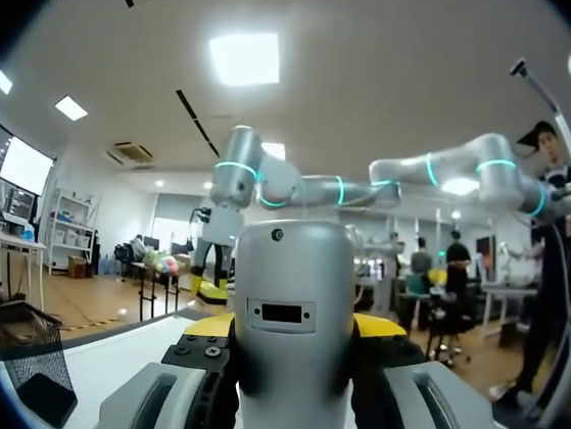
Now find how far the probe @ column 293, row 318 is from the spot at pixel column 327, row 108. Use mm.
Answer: Roughly 2552 millimetres in a straight line.
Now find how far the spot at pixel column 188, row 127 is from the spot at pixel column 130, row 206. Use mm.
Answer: Roughly 3236 millimetres in a straight line.
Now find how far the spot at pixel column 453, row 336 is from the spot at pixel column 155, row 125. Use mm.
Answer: Roughly 4785 millimetres in a straight line.
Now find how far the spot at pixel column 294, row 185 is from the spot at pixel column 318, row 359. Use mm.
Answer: Roughly 512 millimetres in a straight line.
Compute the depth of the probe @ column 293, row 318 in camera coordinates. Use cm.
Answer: I'd say 6.8 centimetres.
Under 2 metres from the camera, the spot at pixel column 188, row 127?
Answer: no
